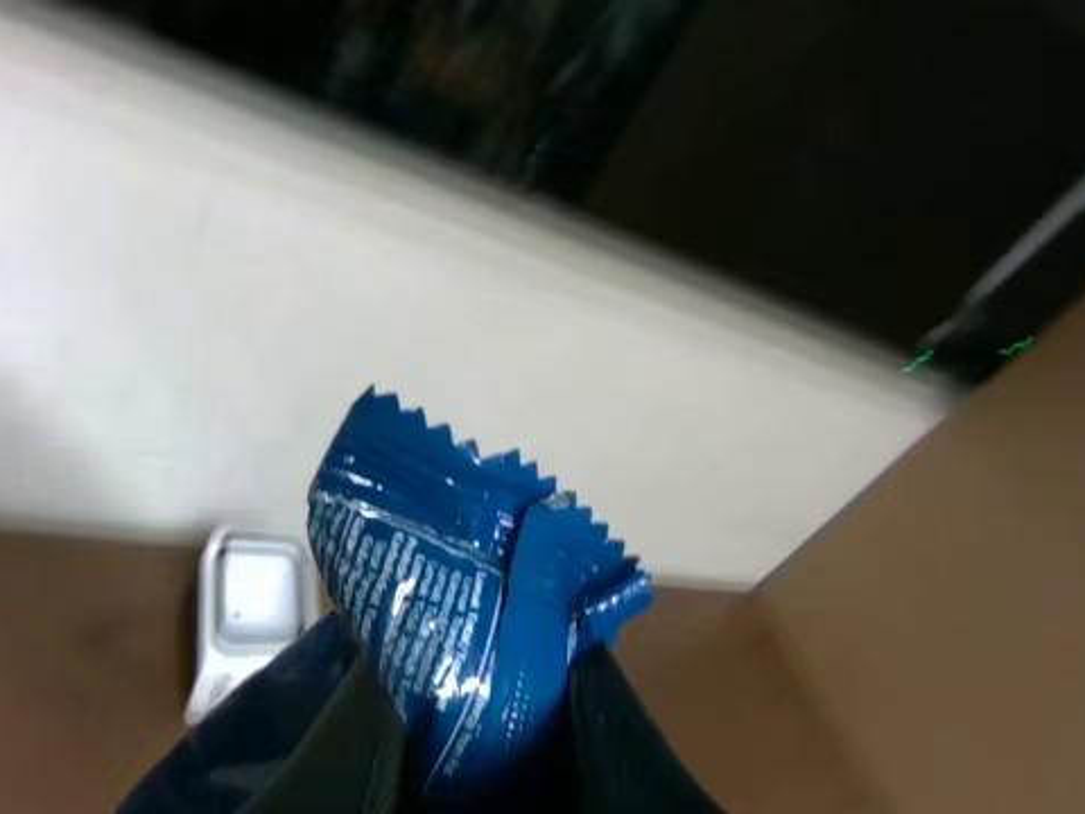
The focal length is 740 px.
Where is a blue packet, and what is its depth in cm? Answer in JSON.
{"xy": [480, 577], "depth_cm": 8.1}
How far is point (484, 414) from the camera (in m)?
0.673
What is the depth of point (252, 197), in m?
0.475
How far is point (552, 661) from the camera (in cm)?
7.9
